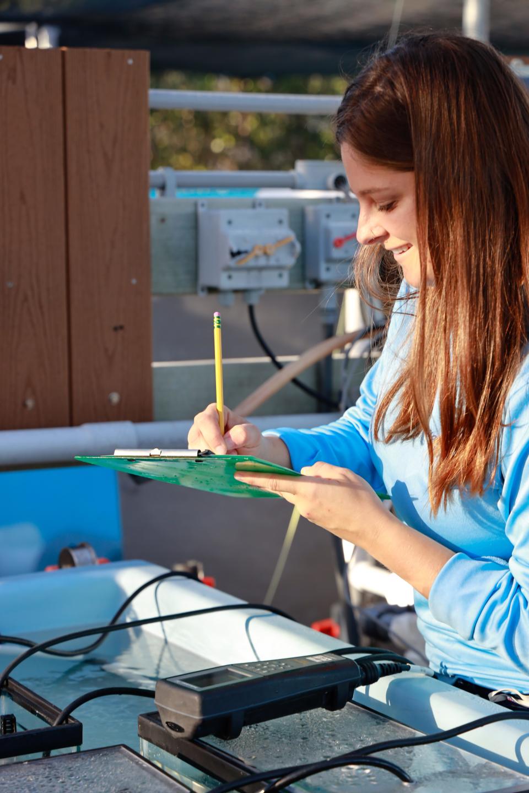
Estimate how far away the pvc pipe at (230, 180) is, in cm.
326.0
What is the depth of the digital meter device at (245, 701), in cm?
172.3
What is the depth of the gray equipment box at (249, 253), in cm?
290.1
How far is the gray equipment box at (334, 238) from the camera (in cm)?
299.7
